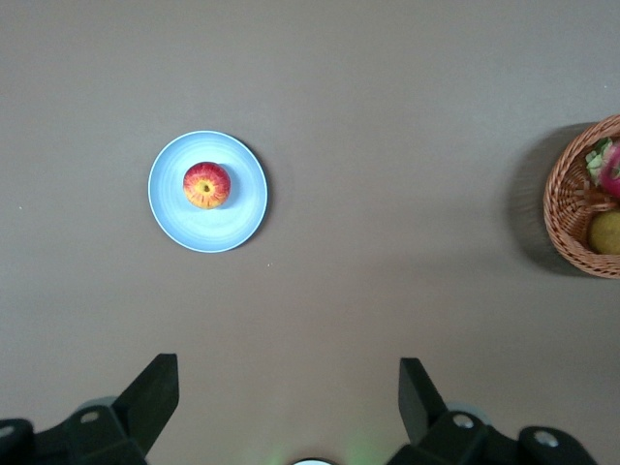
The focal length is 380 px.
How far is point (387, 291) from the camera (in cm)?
65.1
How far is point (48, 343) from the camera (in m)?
0.703
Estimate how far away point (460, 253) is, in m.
0.633
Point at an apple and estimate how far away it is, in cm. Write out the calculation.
Position in the image: (205, 179)
Edges: (183, 185), (230, 185)
Apparent size = 230 - 183 = 47 px
Actual size ≈ 6.9 cm
Distance = focal length * actual size / apparent size = 380 * 6.9 / 47 = 55.8 cm
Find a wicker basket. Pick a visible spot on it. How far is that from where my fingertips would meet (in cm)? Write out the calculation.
Where the fingertips would meet: pixel (289, 378), depth ≈ 16.4 cm
Wicker basket: pixel (573, 201), depth ≈ 58.7 cm
Forward = object depth - fingertip depth = 58.7 - 16.4 = 42.3 cm
Right of the fingertips ≈ 42.2 cm
Down from the fingertips ≈ -11.9 cm
Straight-line distance = sqrt(forward^2 + right^2 + down^2) = sqrt(42.3^2 + 42.2^2 + (-11.9)^2) = 60.9 cm
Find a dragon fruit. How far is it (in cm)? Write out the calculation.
Position in the image: (604, 159)
Edges: (602, 139), (602, 189)
Apparent size = 189 - 139 = 50 px
Actual size ≈ 7.4 cm
Distance = focal length * actual size / apparent size = 380 * 7.4 / 50 = 56.2 cm
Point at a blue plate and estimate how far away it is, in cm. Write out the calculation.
Position in the image: (223, 228)
Edges: (207, 131), (207, 252)
Apparent size = 252 - 131 = 121 px
Actual size ≈ 19.9 cm
Distance = focal length * actual size / apparent size = 380 * 19.9 / 121 = 62.5 cm
